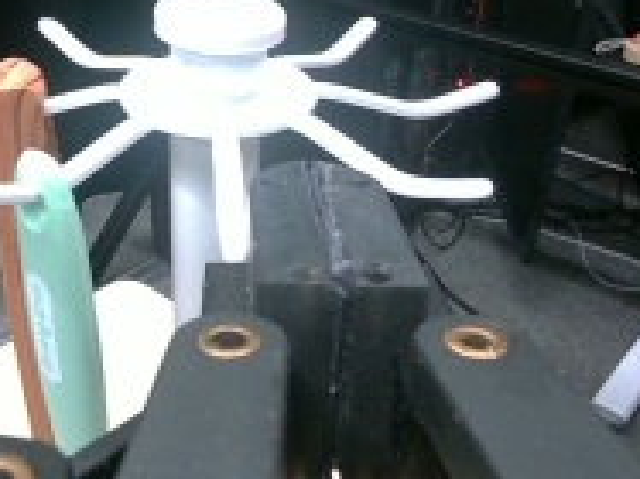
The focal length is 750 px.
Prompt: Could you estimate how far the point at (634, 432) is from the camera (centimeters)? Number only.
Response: 149.2

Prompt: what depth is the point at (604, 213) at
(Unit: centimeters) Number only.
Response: 212.8

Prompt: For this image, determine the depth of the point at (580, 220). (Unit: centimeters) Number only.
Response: 211.3

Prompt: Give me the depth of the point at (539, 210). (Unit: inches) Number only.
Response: 71.5

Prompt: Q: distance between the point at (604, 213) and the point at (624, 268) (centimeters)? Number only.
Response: 24.3

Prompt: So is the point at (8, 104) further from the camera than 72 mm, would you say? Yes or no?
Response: yes

